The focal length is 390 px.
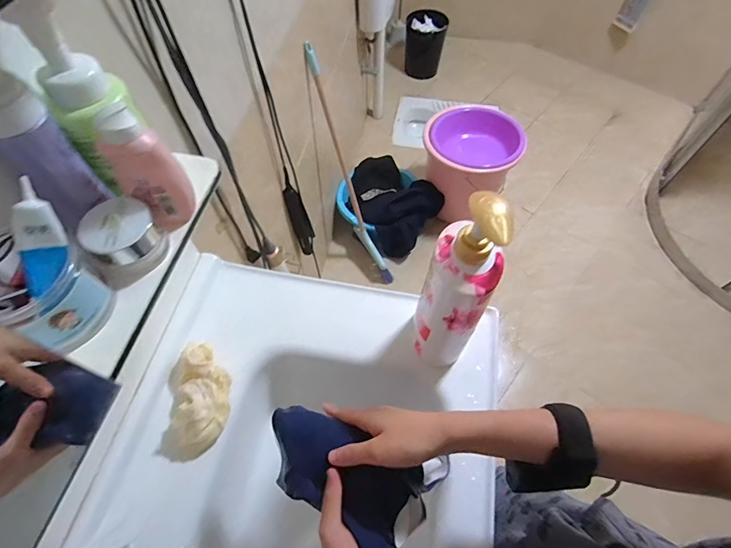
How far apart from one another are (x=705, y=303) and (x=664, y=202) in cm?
49.8

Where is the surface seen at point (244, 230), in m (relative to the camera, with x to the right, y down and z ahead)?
(-0.233, -0.083, 0.748)

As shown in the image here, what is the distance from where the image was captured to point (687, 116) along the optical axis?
2.072m

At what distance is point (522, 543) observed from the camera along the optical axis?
510mm

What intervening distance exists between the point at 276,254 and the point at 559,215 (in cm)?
137.6

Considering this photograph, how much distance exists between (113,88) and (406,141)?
78.96 inches

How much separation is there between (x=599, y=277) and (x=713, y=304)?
0.378 meters

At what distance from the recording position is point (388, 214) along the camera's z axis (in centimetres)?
153.7

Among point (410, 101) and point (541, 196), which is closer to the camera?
point (541, 196)

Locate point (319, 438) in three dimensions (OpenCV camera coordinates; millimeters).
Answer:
(-46, 164, 385)

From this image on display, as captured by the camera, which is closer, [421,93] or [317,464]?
[317,464]

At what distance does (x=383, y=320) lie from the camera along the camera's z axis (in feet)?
1.951

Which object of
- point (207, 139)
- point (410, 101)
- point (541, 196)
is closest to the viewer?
point (207, 139)

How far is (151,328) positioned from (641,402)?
1.473 m

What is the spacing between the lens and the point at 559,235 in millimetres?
1690

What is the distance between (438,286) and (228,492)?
402 mm

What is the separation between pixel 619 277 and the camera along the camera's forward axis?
5.345ft

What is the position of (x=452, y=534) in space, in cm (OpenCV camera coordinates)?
(9.9, 29.7, 43.9)

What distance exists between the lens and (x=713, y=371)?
50.18 inches

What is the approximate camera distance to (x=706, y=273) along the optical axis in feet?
4.965

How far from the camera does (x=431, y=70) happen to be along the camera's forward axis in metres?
2.241

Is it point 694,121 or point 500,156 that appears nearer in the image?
point 500,156

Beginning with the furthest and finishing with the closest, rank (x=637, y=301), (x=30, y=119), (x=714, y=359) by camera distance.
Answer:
(x=637, y=301) > (x=714, y=359) > (x=30, y=119)
